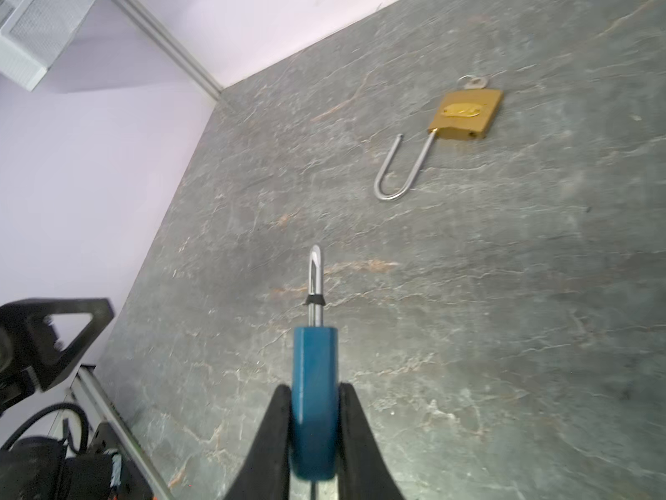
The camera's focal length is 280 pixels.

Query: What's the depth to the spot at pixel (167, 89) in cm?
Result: 67.7 cm.
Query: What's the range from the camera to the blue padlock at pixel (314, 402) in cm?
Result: 7.6 cm.
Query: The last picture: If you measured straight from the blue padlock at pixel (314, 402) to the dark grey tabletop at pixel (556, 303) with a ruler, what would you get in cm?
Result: 20.8 cm.
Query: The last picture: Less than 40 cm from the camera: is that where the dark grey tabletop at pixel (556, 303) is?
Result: Yes.
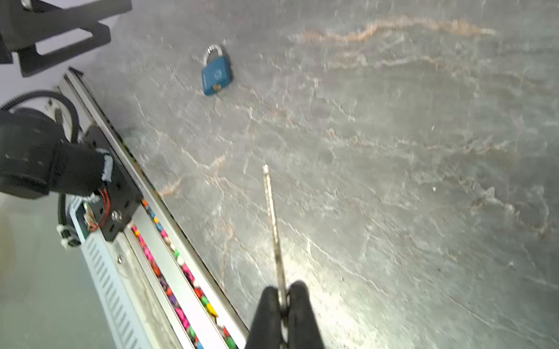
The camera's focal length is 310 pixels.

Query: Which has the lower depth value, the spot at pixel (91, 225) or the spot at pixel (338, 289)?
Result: The spot at pixel (338, 289).
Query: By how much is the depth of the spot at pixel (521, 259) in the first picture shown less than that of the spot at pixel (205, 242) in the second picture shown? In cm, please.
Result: 10.1 cm.
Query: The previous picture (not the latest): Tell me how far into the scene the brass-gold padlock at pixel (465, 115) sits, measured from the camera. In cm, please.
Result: 28.1 cm.
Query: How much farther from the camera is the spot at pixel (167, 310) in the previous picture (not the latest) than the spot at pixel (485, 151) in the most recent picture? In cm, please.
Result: 26.8 cm.
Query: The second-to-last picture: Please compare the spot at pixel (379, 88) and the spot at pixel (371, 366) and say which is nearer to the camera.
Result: The spot at pixel (371, 366).
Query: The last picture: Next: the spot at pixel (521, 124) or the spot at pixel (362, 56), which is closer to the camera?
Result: The spot at pixel (521, 124).
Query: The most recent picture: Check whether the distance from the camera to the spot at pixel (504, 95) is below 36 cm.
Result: Yes.
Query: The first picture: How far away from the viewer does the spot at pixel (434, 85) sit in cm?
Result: 33.9 cm.
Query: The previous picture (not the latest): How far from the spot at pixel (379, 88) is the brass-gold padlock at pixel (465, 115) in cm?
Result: 15.3 cm.
